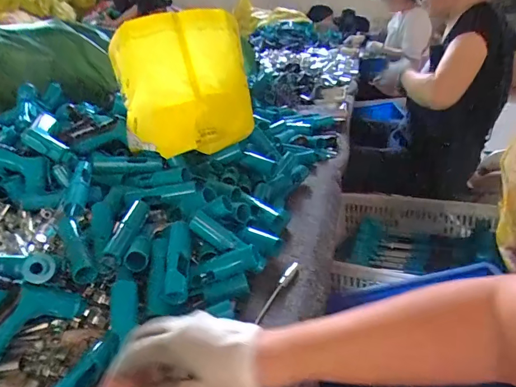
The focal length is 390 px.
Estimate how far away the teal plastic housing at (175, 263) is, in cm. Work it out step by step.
Edge pixels: (180, 221), (174, 305)
Actual span ≈ 10.9 cm
Span in the image = √((180 - 174)² + (305 - 221)²) = 84 px
Distance from the camera = focal length × actual span / span in the image = 390 × 10.9 / 84 = 50.6 cm
